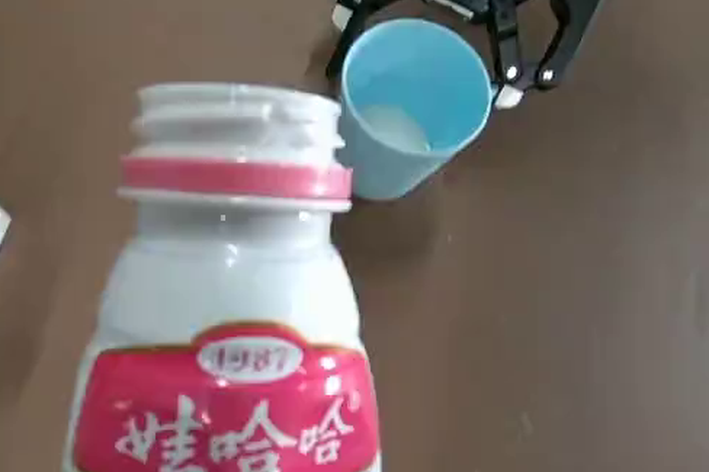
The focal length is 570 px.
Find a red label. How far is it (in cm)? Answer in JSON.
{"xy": [230, 421], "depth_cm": 7.7}
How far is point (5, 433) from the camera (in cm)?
30.3
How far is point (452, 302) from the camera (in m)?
0.343
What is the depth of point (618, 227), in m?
0.367
